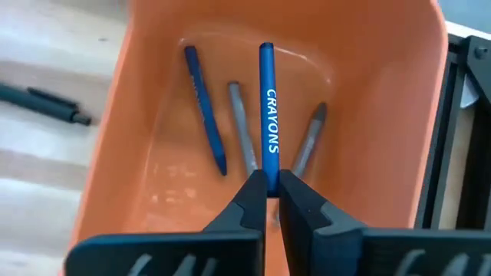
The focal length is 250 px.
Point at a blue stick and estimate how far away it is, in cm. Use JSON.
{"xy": [270, 134], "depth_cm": 10.5}
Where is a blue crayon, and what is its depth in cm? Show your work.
Pixel: (189, 50)
Opposite edges: (188, 46), (224, 175)
Apparent size = sqrt((224 - 188)^2 + (175 - 46)^2) = 134 px
Actual size: about 9.1 cm
Depth = focal length * actual size / apparent size = 250 * 9.1 / 134 = 17.0 cm
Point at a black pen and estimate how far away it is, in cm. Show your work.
Pixel: (34, 100)
Opposite edges: (42, 113), (48, 94)
Apparent size = sqrt((48 - 42)^2 + (113 - 94)^2) = 20 px
Actual size: about 1.3 cm
Depth = focal length * actual size / apparent size = 250 * 1.3 / 20 = 16.2 cm
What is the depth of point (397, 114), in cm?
12.7
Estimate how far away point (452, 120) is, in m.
0.184
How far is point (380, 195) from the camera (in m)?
0.128
